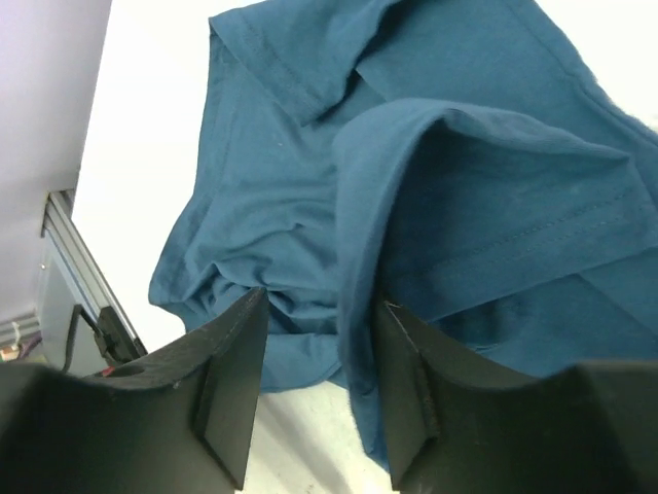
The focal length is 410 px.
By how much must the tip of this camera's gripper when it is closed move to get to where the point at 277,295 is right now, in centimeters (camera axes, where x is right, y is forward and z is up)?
(-3.2, 13.8, -1.7)

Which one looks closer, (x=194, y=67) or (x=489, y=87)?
(x=489, y=87)

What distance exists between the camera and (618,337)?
6.23 inches

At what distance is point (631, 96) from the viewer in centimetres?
15.5

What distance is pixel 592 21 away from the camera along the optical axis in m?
0.159

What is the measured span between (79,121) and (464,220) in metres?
0.524

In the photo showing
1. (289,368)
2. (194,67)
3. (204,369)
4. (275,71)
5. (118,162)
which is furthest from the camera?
(118,162)

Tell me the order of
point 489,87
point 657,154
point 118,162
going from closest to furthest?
point 657,154 → point 489,87 → point 118,162

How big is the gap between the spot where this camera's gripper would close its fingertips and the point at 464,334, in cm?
6.6

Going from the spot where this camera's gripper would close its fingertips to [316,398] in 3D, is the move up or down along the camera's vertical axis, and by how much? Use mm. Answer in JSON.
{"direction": "down", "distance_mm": 93}

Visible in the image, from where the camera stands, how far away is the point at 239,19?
235 millimetres

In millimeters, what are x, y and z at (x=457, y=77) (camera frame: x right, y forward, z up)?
(62, 193, 80)

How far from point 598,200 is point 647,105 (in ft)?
0.152

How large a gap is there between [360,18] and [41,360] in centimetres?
74.6

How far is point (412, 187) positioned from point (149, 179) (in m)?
0.314

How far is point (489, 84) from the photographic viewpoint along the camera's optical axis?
0.606ft

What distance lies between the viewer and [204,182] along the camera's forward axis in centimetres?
33.3

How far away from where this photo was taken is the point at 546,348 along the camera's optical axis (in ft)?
0.554

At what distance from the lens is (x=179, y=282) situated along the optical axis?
0.337 meters

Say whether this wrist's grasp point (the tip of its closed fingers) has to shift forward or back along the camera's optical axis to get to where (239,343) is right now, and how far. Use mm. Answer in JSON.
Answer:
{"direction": "back", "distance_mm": 59}

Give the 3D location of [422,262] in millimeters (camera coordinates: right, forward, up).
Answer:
(38, 160, -7)

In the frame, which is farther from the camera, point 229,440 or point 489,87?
point 489,87

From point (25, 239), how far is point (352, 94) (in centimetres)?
58.7

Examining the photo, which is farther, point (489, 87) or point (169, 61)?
point (169, 61)

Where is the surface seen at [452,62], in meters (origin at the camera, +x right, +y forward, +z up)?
(0.060, 0.193, 0.088)

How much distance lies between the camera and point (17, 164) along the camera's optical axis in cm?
49.9

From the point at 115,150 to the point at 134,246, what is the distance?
10.2 centimetres
